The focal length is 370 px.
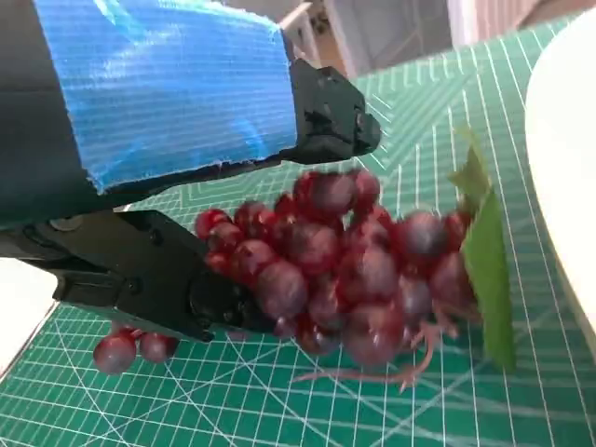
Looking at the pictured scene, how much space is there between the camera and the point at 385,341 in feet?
0.313

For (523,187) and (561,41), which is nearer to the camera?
(561,41)

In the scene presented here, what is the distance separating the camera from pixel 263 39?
0.069 metres

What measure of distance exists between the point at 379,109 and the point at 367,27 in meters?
1.859

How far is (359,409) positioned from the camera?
0.424ft

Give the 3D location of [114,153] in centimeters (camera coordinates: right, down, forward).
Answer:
(-2.6, -1.0, 5.2)

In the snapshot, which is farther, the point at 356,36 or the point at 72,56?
the point at 356,36

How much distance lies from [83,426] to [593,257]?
211 millimetres

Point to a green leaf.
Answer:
(484, 242)

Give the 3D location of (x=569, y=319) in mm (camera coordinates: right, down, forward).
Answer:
(92, 32, 122)

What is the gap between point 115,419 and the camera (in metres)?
0.168

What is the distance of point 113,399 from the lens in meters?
0.177

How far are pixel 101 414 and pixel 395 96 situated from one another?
0.268 meters

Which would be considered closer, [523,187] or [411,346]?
[411,346]

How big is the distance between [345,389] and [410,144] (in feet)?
0.492

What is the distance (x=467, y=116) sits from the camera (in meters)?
0.220

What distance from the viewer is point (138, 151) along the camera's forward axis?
5.5cm

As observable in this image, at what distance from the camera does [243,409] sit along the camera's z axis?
14.7cm

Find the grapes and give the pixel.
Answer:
[344, 265]
